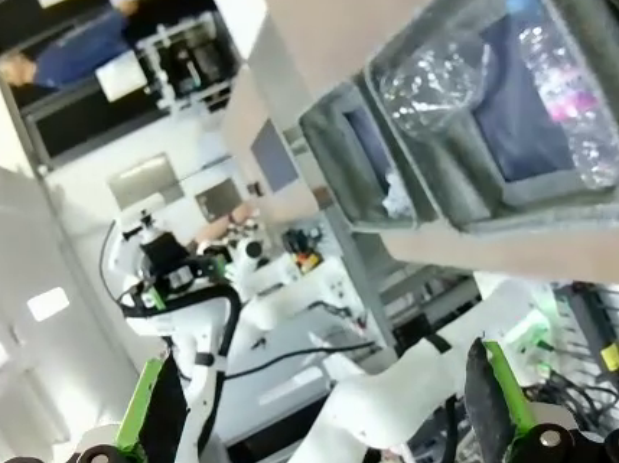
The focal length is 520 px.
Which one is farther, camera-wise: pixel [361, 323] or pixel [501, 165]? Farther: pixel [361, 323]
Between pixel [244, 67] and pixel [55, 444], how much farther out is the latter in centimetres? Roughly 114 cm.
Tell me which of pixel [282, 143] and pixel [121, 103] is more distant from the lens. I'd go with pixel [121, 103].
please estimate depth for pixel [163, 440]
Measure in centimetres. Somewhere near 11 cm.
